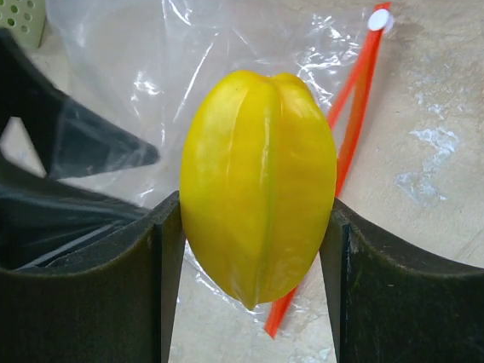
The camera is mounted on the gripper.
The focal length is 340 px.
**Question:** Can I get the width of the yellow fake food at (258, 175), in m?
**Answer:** 0.054 m

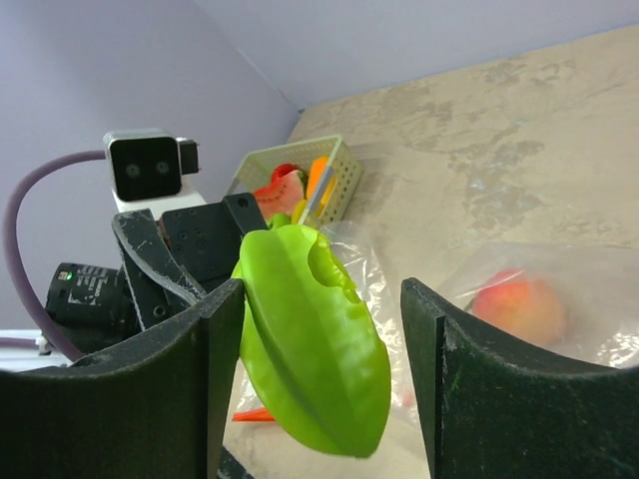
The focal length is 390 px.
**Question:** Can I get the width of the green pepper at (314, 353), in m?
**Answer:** 0.050 m

